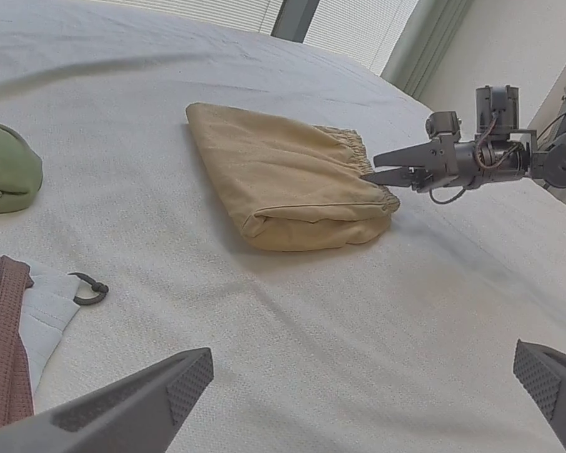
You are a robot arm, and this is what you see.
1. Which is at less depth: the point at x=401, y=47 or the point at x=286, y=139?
point at x=286, y=139
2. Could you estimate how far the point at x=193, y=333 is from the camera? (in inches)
9.0
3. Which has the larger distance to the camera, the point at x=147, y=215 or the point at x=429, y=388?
point at x=147, y=215
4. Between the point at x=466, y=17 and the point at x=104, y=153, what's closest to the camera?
point at x=104, y=153
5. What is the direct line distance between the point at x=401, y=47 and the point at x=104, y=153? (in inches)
72.1
